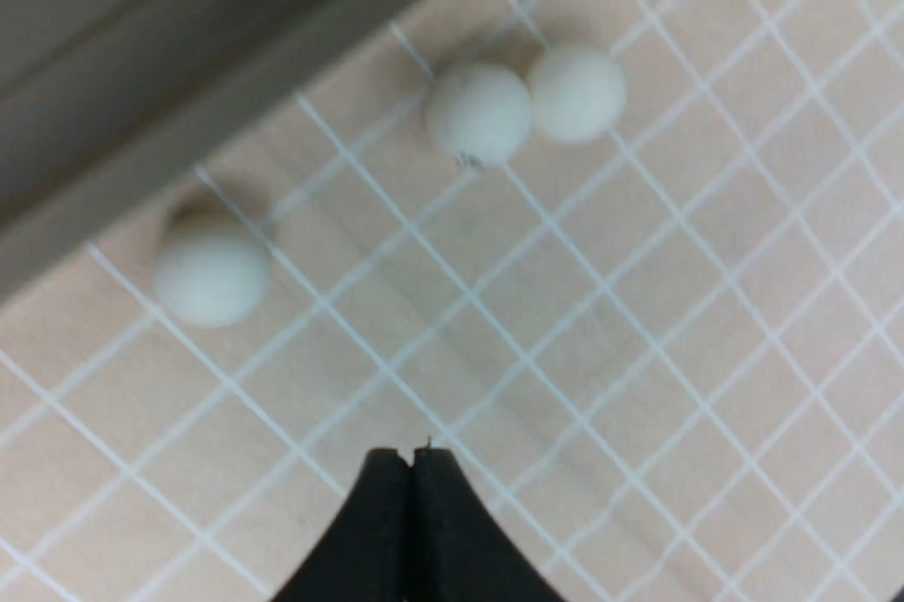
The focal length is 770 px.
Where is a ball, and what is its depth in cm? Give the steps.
Position in the image: (576, 75)
Edge pixels: (571, 43), (587, 141)
Span in the image = sqrt((587 - 571)^2 + (141 - 43)^2) = 99 px
Actual span: about 3.6 cm
Distance from the camera = focal length * actual span / span in the image = 770 * 3.6 / 99 = 28.0 cm
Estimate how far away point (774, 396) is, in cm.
35.6
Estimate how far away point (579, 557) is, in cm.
33.2
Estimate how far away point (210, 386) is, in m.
0.281
